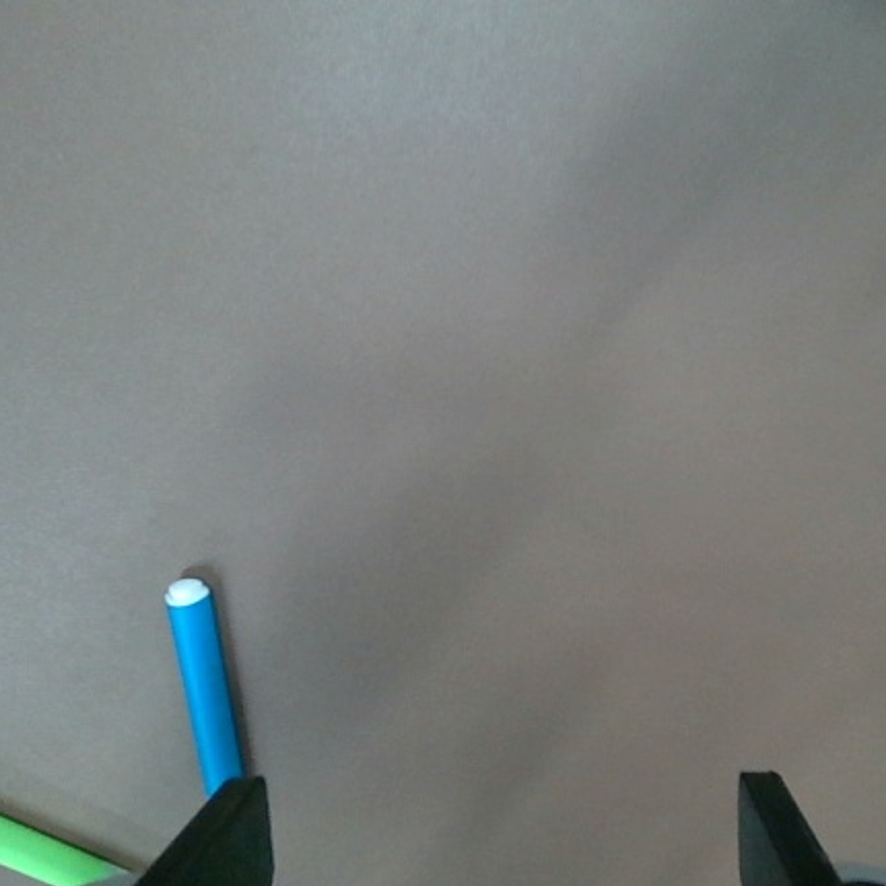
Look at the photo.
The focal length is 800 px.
how much distance between gripper fingers and the blue marker located at <192, 617>
Roughly is fine. Write numbers in words.
eighteen centimetres
